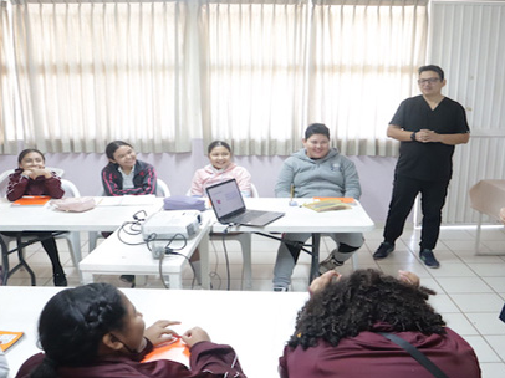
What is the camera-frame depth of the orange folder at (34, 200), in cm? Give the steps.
Opposite edges: (14, 200), (49, 200)
Physical size across the line of sight ~ 25.0 cm
Size in the image = 49 - 14 = 35 px
Focal length ~ 470 px
Distance from the camera = focal length * physical size / size in the image = 470 * 25.0 / 35 = 335.7 cm
